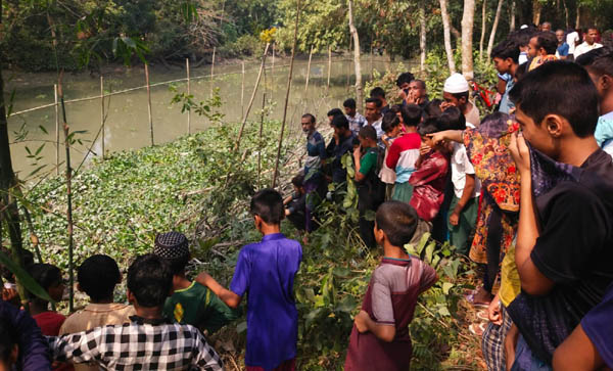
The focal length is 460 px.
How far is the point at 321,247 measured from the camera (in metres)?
3.68

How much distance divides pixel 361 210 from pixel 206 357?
2.71 meters

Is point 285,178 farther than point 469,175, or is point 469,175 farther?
point 285,178

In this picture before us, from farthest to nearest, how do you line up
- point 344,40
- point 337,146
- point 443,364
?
point 344,40 → point 337,146 → point 443,364

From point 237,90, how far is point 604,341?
22.4 metres

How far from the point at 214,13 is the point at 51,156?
16.1 metres

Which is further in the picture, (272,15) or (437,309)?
(272,15)

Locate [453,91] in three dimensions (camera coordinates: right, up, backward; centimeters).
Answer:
(123, 79, -388)

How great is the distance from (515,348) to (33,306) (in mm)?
2143

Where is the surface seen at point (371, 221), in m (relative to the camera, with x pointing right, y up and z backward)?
(0.59, -0.32, -4.18)

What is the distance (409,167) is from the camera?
3814 mm

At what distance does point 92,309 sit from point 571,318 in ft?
6.19

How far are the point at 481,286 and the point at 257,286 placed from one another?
5.83 ft

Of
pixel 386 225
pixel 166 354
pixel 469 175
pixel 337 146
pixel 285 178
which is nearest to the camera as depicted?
pixel 166 354

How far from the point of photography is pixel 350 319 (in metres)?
2.78

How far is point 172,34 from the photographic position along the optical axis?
27.4 m

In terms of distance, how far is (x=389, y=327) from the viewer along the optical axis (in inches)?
76.2

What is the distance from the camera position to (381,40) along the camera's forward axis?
1972 centimetres

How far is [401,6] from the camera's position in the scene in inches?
647

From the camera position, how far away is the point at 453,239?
354 centimetres

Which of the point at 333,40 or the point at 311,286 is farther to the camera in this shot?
the point at 333,40

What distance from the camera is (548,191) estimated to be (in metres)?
1.25

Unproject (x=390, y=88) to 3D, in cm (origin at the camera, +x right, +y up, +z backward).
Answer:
(228, 262, -1248)
